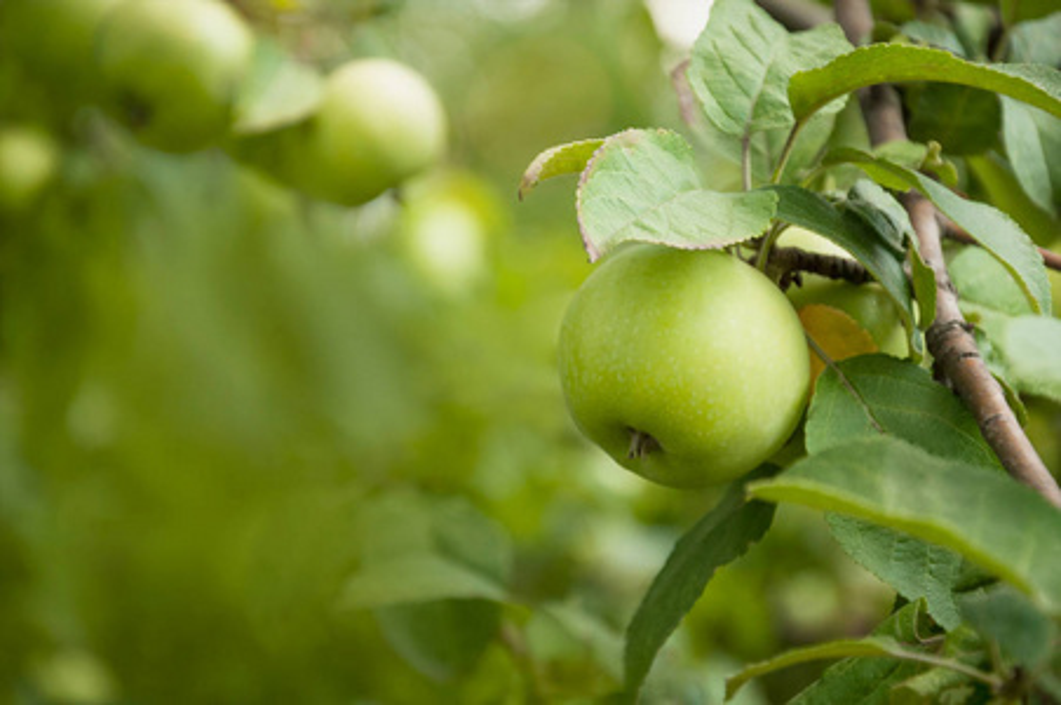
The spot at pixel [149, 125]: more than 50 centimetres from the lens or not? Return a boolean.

True

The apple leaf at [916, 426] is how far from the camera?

46.3 centimetres

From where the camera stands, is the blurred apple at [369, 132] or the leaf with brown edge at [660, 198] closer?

The leaf with brown edge

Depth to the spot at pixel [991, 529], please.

38.0 centimetres

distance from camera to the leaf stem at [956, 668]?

41.8 centimetres

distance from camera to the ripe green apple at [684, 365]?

45.9 centimetres

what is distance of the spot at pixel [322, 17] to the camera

80.8 centimetres

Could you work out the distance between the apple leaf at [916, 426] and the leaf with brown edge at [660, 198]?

10.3 centimetres

